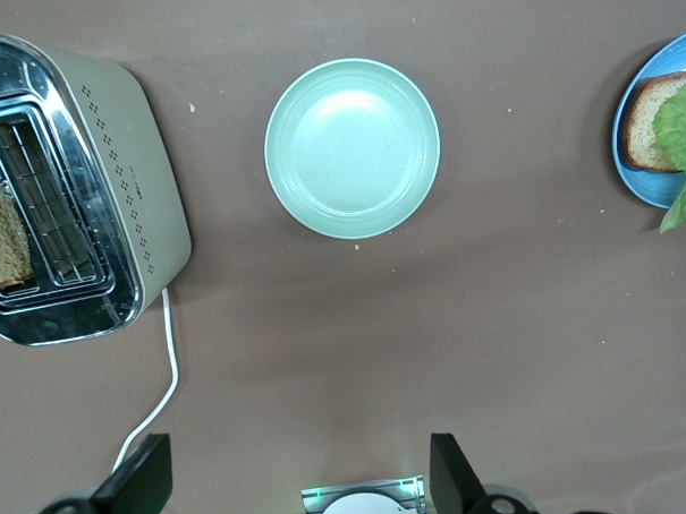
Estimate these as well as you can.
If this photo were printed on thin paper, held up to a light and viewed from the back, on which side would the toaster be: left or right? right
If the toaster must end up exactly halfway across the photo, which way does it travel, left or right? right
